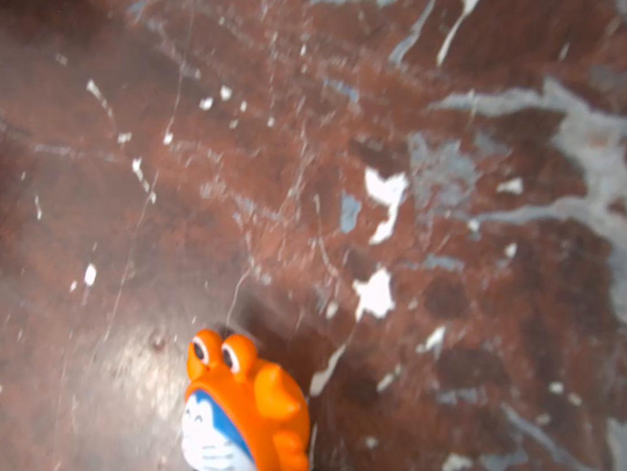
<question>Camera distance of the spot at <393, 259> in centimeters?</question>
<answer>9.9</answer>
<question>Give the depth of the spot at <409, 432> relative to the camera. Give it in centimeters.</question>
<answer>9.4</answer>
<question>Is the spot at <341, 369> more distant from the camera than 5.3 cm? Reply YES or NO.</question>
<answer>YES</answer>
